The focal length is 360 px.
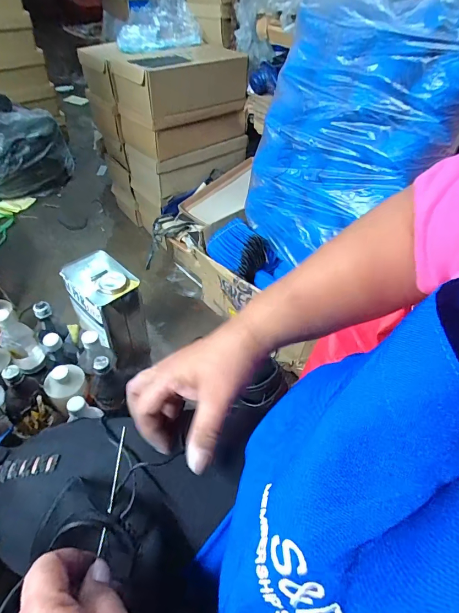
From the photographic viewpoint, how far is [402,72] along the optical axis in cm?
54.0

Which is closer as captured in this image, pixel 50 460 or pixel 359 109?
pixel 50 460

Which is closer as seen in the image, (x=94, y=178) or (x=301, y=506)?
(x=301, y=506)

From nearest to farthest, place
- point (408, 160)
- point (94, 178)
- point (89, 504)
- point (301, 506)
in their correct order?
point (301, 506), point (89, 504), point (408, 160), point (94, 178)

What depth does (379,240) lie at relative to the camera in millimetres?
295

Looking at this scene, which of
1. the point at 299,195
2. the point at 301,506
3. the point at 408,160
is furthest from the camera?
the point at 299,195

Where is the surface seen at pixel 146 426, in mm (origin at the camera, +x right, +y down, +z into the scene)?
(-68, 97, 294)

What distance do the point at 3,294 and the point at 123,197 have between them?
0.51m

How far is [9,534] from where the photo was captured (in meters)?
0.29

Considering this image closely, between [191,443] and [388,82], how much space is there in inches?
23.17

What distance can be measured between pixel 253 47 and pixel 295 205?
1.865 feet

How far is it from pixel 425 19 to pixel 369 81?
0.10 meters

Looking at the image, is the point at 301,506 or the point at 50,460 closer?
the point at 301,506

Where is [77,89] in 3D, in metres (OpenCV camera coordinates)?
(-0.884, -1.262, 2.110)

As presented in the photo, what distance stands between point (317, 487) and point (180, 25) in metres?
1.27

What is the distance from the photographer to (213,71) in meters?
0.91

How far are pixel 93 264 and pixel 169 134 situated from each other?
411 mm

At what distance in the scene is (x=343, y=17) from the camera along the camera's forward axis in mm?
550

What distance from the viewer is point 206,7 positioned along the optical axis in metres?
1.01

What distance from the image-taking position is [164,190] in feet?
3.34

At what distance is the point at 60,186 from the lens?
54.05 inches

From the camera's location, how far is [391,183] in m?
0.60

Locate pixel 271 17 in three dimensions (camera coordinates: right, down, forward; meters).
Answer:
(0.100, -0.683, 0.857)
